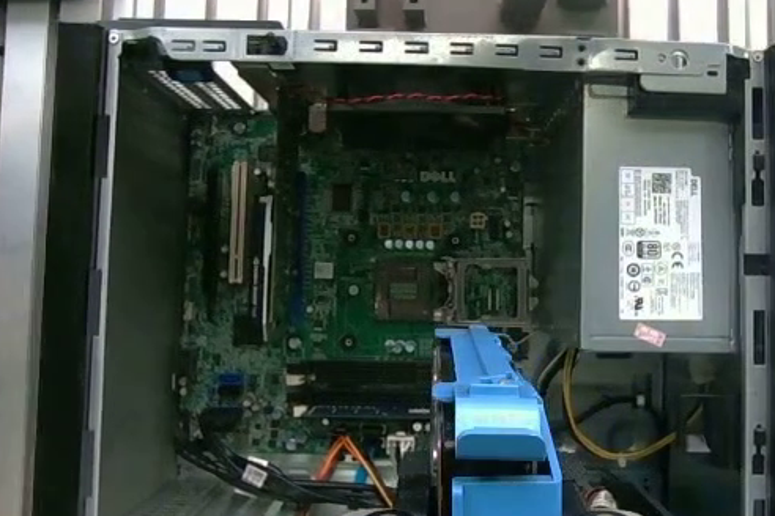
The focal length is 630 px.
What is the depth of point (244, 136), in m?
0.455
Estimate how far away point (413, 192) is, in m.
0.455
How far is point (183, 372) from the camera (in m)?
0.439
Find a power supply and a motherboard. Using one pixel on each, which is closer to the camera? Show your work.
Power supply: at (663, 236), depth ≈ 31.6 cm
Motherboard: at (394, 249), depth ≈ 45.2 cm
Depths: 31.6 < 45.2
Closer: power supply
